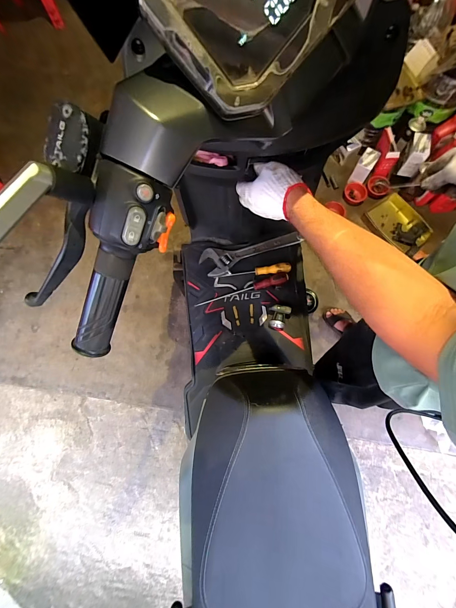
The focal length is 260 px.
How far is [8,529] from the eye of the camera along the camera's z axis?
1272 mm

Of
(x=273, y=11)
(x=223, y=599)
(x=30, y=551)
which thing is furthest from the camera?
(x=30, y=551)

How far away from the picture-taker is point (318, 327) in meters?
1.273

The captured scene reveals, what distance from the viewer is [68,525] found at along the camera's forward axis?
1.215 metres

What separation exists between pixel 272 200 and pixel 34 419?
4.959ft

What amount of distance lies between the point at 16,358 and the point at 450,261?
167.5cm

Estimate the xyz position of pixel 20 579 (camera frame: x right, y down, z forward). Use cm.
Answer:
(-100.7, 134.8, 126.1)

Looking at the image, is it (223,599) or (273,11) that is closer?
(273,11)

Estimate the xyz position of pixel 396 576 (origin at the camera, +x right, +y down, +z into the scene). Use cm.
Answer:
(70.9, 114.3, 102.5)

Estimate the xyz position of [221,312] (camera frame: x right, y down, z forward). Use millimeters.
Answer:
(-15, 33, 866)

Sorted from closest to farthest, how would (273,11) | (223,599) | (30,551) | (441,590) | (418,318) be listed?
(273,11) → (418,318) → (223,599) → (441,590) → (30,551)

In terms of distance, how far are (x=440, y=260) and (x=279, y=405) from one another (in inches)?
12.42

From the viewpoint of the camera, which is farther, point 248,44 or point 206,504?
point 206,504

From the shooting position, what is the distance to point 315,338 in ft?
4.117

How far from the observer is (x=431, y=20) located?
1490 mm

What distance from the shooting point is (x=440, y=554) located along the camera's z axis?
101.6cm

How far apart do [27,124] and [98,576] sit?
277.2cm

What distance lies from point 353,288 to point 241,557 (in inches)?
20.98

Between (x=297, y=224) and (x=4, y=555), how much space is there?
6.640 ft

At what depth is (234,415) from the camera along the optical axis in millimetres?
482

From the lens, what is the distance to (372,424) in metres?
1.141

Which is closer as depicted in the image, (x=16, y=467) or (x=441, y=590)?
(x=441, y=590)

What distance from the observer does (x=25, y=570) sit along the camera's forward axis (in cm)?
124.9
